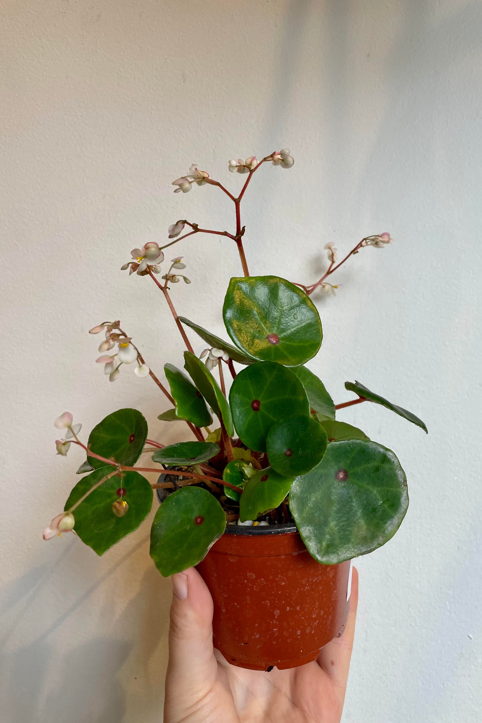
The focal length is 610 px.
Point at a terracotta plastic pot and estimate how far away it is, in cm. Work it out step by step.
Location: (272, 598)
Edges: (220, 537), (319, 653)
Apparent span = sqrt((319 - 220)**2 + (653 - 537)**2) = 153 px
Actual span ~ 9.0 cm
Distance = focal length * actual span / apparent span = 610 * 9.0 / 153 = 35.9 cm
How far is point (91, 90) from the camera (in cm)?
48.5
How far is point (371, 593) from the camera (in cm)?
50.5
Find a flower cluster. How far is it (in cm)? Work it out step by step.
Location: (121, 352)
Edges: (100, 325), (137, 375)
Apparent span = sqrt((137 - 100)**2 + (375 - 325)**2) = 62 px
Actual span ~ 3.4 cm
Distance = focal length * actual span / apparent span = 610 * 3.4 / 62 = 33.5 cm
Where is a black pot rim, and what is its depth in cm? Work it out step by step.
Location: (261, 529)
Edges: (224, 531), (297, 528)
Apparent span = sqrt((297 - 224)**2 + (531 - 528)**2) = 73 px
Actual span ~ 4.0 cm
Distance = focal length * actual span / apparent span = 610 * 4.0 / 73 = 33.4 cm
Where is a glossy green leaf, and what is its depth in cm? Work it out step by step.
Location: (350, 500)
Edges: (309, 551), (390, 451)
Apparent span = sqrt((390 - 309)**2 + (551 - 451)**2) = 129 px
Actual span ~ 6.9 cm
Distance = focal length * actual span / apparent span = 610 * 6.9 / 129 = 32.6 cm
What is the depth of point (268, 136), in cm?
48.3
